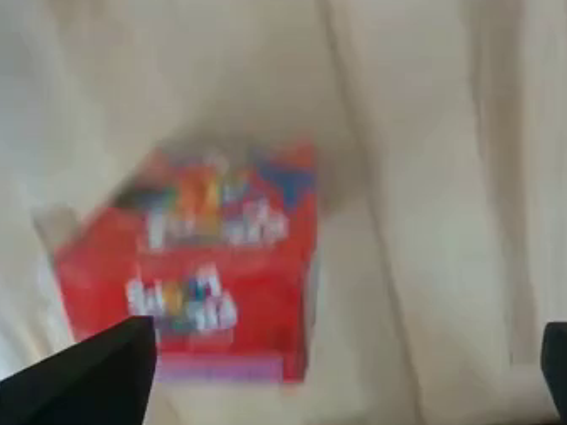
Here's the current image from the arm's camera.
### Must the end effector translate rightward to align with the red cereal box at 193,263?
No.

